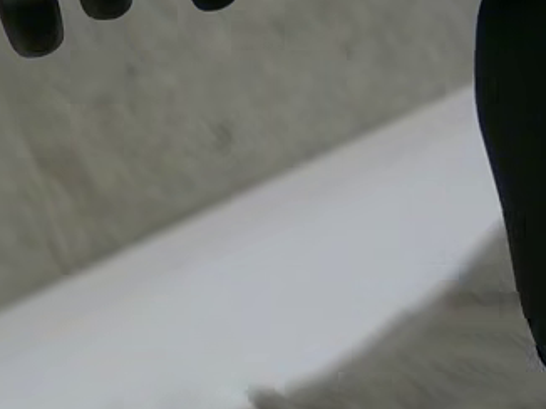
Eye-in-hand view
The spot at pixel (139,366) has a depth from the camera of 40 cm.
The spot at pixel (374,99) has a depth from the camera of 85 cm.
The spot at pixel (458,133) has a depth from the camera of 70 cm.
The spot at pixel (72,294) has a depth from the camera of 59 cm.
